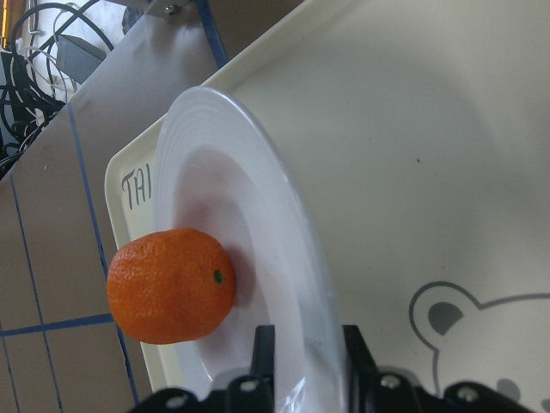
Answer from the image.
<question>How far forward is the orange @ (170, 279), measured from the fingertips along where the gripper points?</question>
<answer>~50 millimetres</answer>
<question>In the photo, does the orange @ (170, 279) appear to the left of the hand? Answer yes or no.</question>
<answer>Yes</answer>
